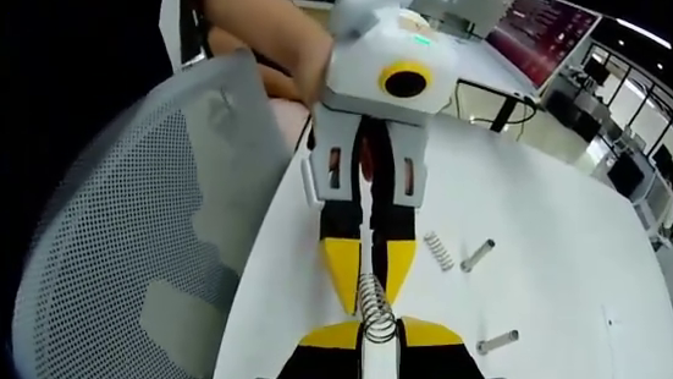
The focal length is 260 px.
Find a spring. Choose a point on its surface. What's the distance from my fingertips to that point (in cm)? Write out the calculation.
Where the fingertips would meet: pixel (380, 327), depth ≈ 12.5 cm
Spring: pixel (436, 246), depth ≈ 30.8 cm
Forward = object depth - fingertip depth = 30.8 - 12.5 = 18.3 cm
Right of the fingertips ≈ 7.4 cm
Down from the fingertips ≈ -1.6 cm
Total distance = sqrt(forward^2 + right^2 + down^2) = sqrt(18.3^2 + 7.4^2 + (-1.6)^2) = 19.8 cm
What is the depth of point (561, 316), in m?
0.285
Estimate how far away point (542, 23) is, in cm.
37.0
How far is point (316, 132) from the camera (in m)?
0.156
